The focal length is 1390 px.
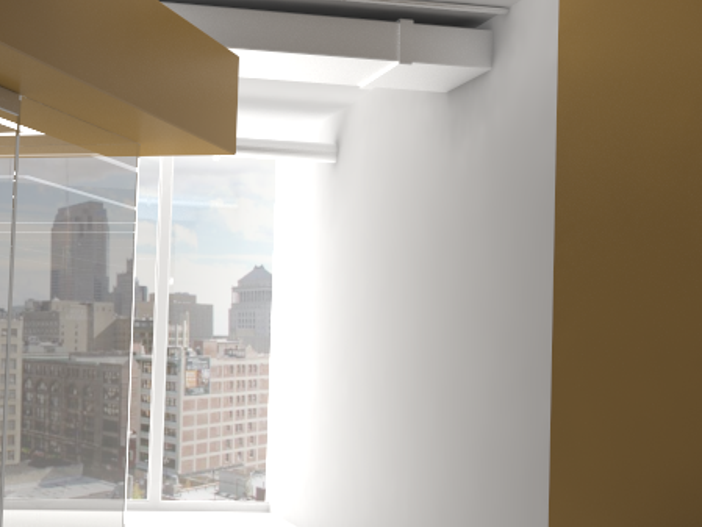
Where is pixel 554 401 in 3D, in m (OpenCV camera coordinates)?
(1.33, 0.91, 9.31)

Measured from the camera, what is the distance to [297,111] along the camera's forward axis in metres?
14.8

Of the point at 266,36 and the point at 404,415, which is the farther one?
the point at 404,415

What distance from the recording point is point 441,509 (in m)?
11.2

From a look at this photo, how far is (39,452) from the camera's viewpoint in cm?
784

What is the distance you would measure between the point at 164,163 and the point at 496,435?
7.80 m

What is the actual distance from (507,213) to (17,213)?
396 cm

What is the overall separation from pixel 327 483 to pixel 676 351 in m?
6.03

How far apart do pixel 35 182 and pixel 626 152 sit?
393 centimetres

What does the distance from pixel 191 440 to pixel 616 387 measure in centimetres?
845

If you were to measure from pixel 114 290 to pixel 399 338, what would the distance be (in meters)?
4.06

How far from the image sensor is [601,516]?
9183 mm

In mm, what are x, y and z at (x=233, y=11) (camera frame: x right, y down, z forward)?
(-854, -1830, 10057)

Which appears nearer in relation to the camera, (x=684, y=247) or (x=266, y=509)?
(x=684, y=247)

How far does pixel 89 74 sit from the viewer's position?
7293 millimetres

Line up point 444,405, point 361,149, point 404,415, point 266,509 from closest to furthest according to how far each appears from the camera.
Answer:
point 444,405 < point 404,415 < point 361,149 < point 266,509

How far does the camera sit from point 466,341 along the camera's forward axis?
10.8m

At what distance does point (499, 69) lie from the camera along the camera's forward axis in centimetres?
1045

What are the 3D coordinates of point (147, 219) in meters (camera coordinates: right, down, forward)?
(-2.47, -0.53, 16.72)

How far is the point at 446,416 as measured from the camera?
1117 centimetres

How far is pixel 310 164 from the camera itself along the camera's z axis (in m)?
15.8

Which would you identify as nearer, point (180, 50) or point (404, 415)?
point (180, 50)

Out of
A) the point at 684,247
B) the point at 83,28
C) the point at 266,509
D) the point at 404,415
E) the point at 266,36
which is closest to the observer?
the point at 83,28
